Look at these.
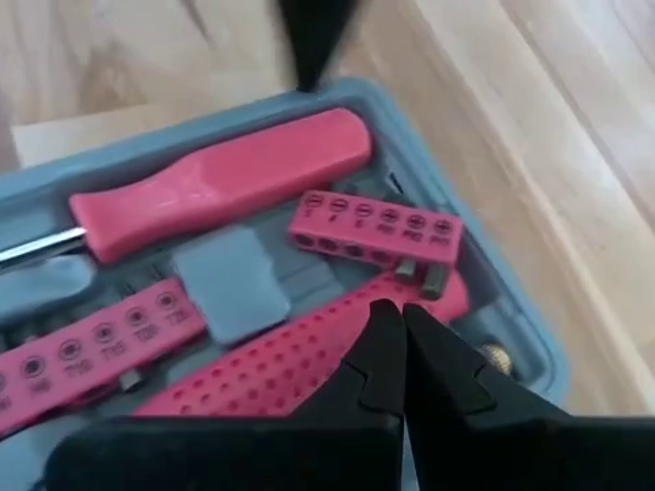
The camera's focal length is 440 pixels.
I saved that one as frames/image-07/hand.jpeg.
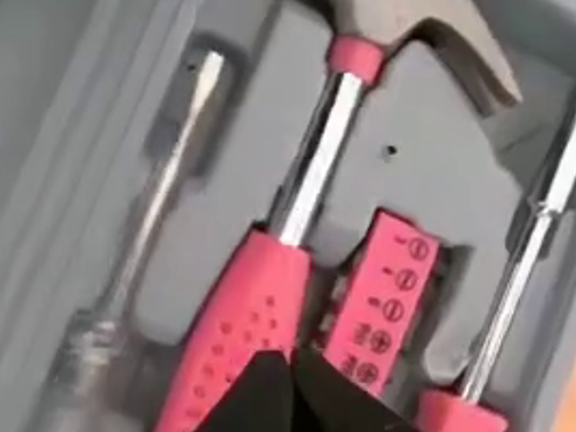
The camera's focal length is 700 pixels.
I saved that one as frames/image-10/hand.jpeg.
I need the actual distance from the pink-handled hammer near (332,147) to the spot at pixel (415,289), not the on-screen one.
3.8 cm

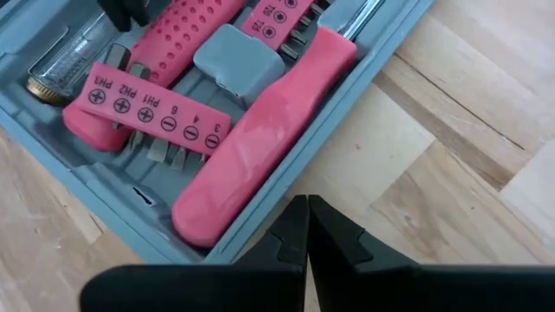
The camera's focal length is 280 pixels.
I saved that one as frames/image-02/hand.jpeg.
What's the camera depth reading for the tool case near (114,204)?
8.9 cm

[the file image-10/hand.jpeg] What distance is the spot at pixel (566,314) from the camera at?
17.7 cm

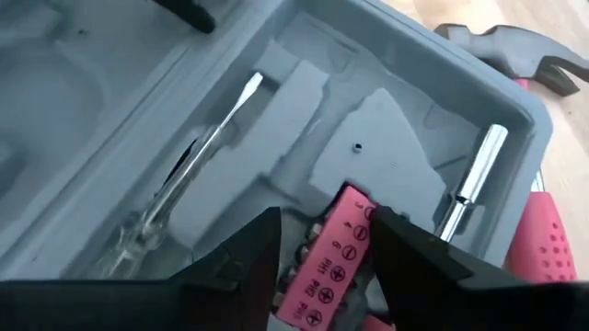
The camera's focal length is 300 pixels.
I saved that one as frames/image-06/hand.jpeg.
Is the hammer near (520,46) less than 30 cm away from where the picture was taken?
yep

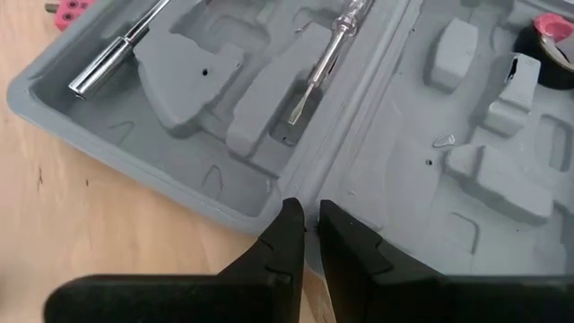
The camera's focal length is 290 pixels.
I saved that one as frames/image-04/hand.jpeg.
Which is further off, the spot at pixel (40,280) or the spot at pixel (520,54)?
the spot at pixel (520,54)

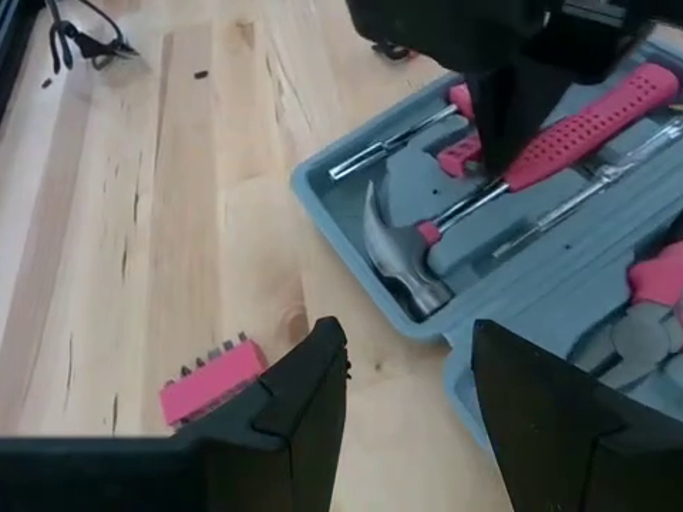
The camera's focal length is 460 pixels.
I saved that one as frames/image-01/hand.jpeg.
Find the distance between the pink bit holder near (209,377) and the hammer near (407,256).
10.7 cm

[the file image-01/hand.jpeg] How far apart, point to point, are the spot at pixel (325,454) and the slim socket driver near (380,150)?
19.5 cm

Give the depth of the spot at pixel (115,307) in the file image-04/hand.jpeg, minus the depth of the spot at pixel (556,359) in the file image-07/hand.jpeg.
-9.5 cm

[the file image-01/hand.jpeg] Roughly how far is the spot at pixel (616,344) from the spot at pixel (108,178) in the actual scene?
31.8 cm

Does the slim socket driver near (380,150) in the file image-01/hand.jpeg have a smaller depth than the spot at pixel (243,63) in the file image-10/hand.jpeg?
nope

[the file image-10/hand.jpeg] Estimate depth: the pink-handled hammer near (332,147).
16.2 cm

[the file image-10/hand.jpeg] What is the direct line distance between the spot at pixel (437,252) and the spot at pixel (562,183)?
3.8 cm

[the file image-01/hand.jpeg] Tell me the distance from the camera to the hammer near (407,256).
20.9 cm

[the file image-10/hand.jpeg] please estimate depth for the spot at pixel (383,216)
16.4 cm

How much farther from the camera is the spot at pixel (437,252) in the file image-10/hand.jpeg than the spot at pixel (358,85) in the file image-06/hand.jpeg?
4.7 cm

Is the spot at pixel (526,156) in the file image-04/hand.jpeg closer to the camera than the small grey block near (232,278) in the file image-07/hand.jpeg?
nope

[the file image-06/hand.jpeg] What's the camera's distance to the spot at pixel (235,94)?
11.9 cm

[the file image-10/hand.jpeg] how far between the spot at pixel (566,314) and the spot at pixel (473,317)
2.4 cm

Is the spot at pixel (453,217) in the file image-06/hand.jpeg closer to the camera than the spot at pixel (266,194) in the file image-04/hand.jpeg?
yep

